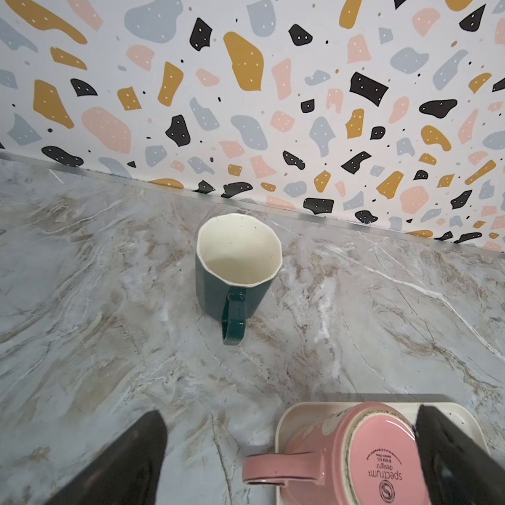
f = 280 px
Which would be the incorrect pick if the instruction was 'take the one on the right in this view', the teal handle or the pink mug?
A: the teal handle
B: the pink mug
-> A
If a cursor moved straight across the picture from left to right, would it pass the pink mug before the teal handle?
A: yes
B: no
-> B
